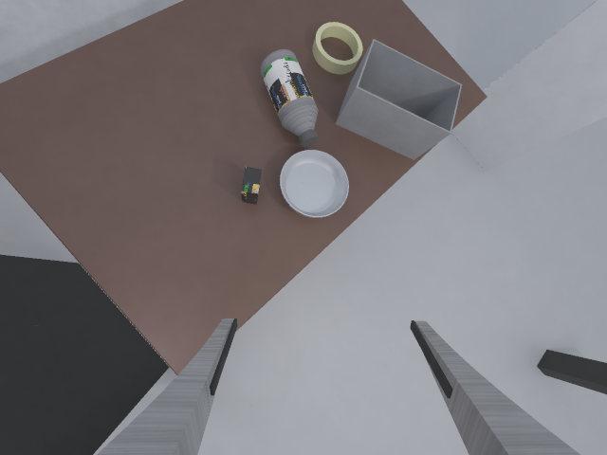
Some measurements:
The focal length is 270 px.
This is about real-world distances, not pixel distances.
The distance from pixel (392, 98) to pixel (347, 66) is 4 inches.
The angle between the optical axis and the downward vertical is 17°.
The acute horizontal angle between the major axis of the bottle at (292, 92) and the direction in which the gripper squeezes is 67°.
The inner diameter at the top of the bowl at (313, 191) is 4 inches.
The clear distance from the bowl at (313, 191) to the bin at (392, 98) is 3 inches.
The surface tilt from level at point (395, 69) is 90°.
